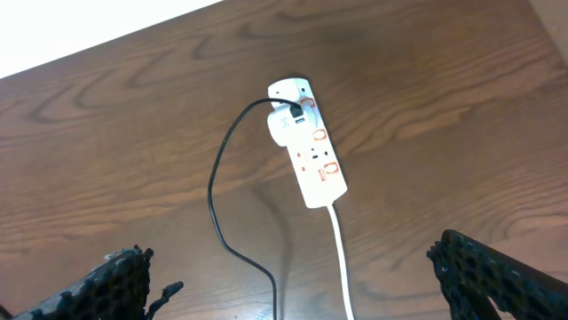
Query: how far the charger seen at (x=210, y=188) from point (x=441, y=12)
Tell me briefly.
Result: roughly 485 millimetres
Query: how far point (x=507, y=228) from point (x=432, y=32)
Tell me briefly.
Result: roughly 326 millimetres
Query: how far point (x=30, y=110) from point (x=171, y=228)
Tell me briefly.
Result: roughly 369 millimetres
Query: how far point (x=80, y=188) from point (x=39, y=264)
Tell me briefly.
Result: roughly 137 millimetres
Query: What's the z-distance of the charger seen at (x=210, y=188) from the camera? Tell me briefly.
Result: I'd say 466 millimetres.
Query: Could you estimate how far point (x=30, y=110) is from the camera? Tell me briefly.
Result: It's about 540 millimetres away.
Query: If I'm looking through this camera, how far away is point (x=432, y=32)? Tell me briefly.
Result: That's 478 millimetres.
Query: Is point (x=441, y=12) out past 800 millimetres from the camera? (Y/N)
Result: N
